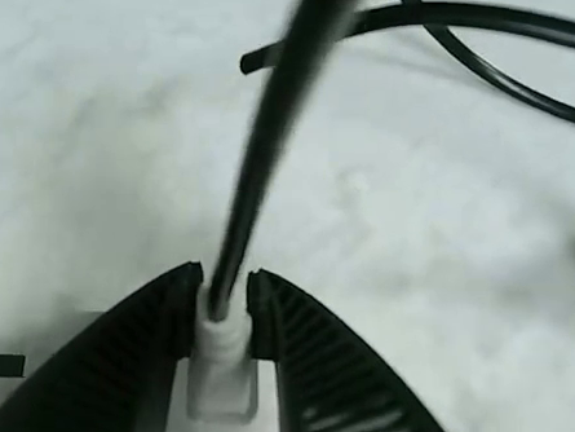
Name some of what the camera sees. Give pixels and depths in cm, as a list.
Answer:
- small white two-prong plug [221, 364]: 12.4 cm

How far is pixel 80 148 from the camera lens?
0.557 ft

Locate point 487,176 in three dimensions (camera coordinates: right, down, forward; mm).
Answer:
(61, -12, 181)

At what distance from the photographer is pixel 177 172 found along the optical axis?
0.170 metres

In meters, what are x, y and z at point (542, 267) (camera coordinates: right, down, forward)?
(0.071, 0.014, 0.169)

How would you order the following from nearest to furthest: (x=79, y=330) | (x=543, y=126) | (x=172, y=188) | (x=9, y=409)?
(x=9, y=409) < (x=79, y=330) < (x=172, y=188) < (x=543, y=126)

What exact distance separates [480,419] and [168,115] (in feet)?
0.397

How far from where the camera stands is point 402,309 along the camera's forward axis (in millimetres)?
159

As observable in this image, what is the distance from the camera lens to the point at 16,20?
0.189 metres

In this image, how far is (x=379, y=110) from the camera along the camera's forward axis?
188mm

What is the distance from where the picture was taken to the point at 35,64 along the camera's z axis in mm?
182

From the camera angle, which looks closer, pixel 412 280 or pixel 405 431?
pixel 405 431

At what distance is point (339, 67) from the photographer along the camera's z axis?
0.194m

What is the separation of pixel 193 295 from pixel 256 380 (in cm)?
2.4

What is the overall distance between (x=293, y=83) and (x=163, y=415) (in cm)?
7.7

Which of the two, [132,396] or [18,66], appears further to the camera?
[18,66]

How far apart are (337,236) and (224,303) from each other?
0.056 m

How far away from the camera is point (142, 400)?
0.306 feet
